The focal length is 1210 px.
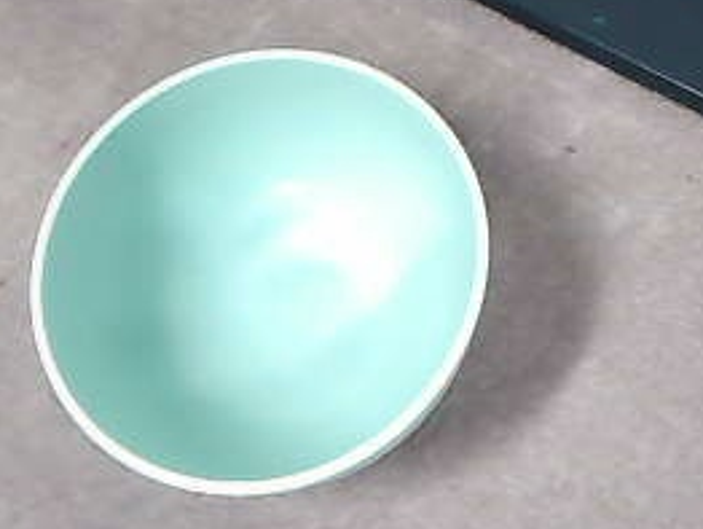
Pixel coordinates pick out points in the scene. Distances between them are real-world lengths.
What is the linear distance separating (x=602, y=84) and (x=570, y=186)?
0.03 meters

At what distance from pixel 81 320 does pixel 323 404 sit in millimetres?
72

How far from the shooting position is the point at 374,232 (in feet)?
1.15

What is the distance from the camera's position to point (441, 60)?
38.2 cm

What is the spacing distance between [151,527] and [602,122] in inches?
7.00

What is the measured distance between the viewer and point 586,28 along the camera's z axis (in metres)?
0.37

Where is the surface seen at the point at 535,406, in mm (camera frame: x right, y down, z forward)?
(51, 40, 336)

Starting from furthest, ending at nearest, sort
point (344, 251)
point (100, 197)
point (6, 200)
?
point (6, 200) > point (344, 251) > point (100, 197)

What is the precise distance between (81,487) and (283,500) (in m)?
0.06

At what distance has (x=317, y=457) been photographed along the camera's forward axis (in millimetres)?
325

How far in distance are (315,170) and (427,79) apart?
0.178ft

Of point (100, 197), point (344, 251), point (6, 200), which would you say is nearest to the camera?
point (100, 197)

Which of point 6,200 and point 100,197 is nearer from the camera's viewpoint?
point 100,197

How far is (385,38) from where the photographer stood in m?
0.39

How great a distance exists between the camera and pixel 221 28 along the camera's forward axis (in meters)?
0.40

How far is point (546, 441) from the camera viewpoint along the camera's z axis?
0.33 meters

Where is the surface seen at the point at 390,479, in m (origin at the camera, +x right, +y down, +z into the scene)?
(0.011, 0.060, 0.337)

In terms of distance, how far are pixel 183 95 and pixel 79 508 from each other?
124mm

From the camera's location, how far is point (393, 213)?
34.4 cm

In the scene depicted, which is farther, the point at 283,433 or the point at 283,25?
the point at 283,25

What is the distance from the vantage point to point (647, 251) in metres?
0.35

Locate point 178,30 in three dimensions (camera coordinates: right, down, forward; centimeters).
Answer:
(-5.7, -7.7, 40.4)
